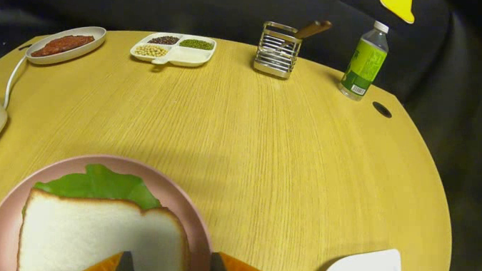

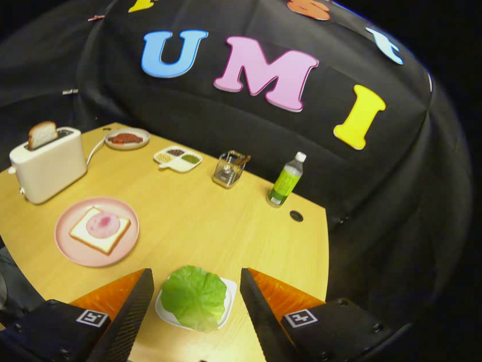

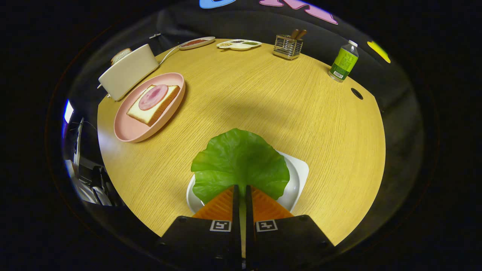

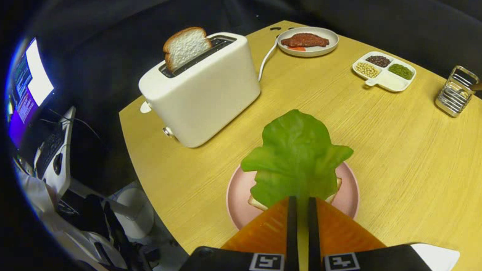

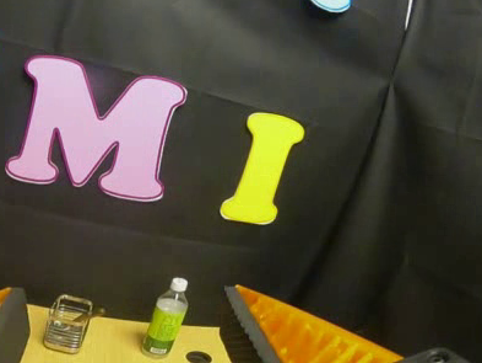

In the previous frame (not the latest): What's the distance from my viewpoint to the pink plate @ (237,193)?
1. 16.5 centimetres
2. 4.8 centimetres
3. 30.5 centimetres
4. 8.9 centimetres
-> 3. 30.5 centimetres
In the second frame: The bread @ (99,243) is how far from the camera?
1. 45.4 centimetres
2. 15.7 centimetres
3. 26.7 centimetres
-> 3. 26.7 centimetres
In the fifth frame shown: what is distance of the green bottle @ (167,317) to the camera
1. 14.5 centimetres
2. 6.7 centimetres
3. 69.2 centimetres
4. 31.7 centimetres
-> 3. 69.2 centimetres
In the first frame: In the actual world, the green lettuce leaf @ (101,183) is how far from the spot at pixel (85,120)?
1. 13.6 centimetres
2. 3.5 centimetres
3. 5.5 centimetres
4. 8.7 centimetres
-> 1. 13.6 centimetres
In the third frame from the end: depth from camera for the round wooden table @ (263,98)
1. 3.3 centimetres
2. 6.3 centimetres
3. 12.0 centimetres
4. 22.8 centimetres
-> 4. 22.8 centimetres
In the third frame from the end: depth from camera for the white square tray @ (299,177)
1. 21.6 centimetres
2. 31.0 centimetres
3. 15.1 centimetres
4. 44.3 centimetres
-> 3. 15.1 centimetres
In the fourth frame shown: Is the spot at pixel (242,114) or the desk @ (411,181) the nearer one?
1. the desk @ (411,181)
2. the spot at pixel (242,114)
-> 1. the desk @ (411,181)
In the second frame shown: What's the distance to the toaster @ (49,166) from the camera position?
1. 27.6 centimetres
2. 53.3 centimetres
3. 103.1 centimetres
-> 1. 27.6 centimetres
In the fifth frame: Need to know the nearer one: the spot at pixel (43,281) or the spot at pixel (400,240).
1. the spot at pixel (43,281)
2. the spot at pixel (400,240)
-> 1. the spot at pixel (43,281)
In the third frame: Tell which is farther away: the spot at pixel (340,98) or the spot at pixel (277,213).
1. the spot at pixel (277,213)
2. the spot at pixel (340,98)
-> 2. the spot at pixel (340,98)
